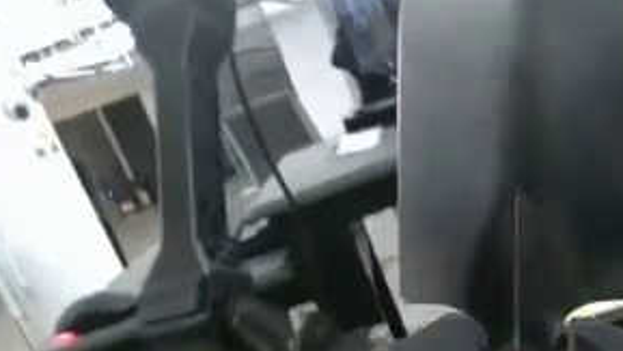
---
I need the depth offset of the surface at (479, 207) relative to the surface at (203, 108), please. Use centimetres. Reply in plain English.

Looks like -47.4 cm.

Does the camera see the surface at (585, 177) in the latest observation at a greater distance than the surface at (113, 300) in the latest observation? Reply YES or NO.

NO

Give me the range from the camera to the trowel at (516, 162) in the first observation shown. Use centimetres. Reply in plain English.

Roughly 9.6 cm.

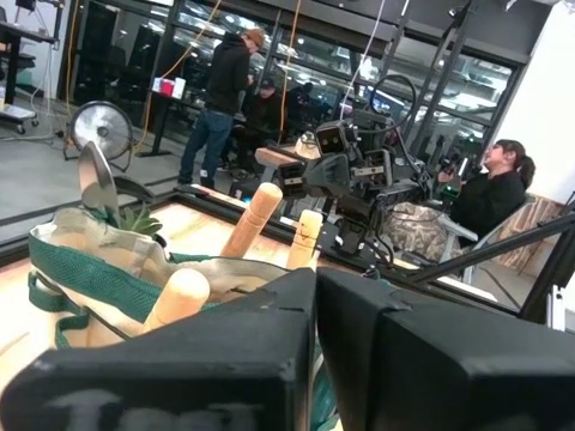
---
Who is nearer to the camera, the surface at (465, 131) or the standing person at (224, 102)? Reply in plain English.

I'd say the standing person at (224, 102).

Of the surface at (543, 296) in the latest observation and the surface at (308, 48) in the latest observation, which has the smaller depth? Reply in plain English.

The surface at (543, 296) in the latest observation.

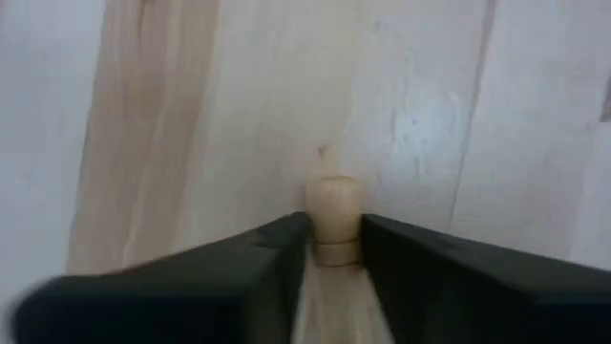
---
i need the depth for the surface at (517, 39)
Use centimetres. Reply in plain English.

About 9.6 cm.

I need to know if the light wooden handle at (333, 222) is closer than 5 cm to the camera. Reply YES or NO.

NO

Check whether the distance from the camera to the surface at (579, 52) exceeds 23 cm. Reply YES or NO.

NO

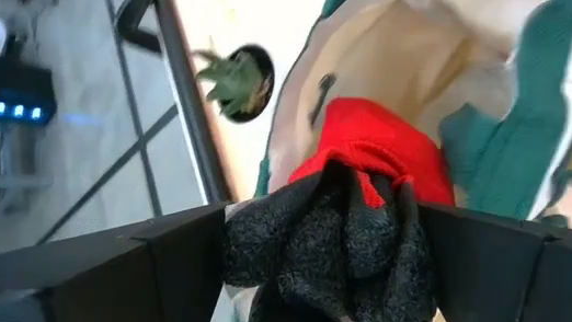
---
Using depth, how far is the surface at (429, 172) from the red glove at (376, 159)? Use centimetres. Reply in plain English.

My estimate is 2.5 cm.

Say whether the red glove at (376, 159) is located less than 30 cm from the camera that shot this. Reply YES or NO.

YES

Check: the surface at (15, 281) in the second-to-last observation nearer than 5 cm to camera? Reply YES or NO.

NO

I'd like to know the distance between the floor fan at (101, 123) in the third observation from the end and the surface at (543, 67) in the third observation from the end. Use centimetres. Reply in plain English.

Roughly 471.5 cm in a straight line.

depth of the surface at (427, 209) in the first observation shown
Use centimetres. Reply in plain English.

10.4 cm from the camera.

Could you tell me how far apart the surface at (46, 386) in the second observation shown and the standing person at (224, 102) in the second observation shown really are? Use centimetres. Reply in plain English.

Somewhere around 374.0 cm.

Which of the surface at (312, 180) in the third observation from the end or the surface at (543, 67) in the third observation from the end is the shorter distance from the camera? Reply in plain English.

Should be the surface at (312, 180) in the third observation from the end.

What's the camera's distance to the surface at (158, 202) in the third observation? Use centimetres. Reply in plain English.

Maybe 10.1 cm.

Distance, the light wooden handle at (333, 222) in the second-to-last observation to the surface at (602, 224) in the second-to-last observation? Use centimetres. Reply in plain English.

I'd say 9.0 cm.

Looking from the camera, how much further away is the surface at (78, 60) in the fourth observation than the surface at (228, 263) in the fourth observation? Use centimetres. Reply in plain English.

Around 273.0 cm deeper.

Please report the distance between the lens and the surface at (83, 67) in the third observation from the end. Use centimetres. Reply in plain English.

The surface at (83, 67) in the third observation from the end sits about 446.4 cm away.

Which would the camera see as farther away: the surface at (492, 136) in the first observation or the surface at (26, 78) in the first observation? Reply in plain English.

The surface at (26, 78) in the first observation, I'd say.

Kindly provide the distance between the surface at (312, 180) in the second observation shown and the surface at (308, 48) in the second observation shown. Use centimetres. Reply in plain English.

I'd say 398.9 cm.

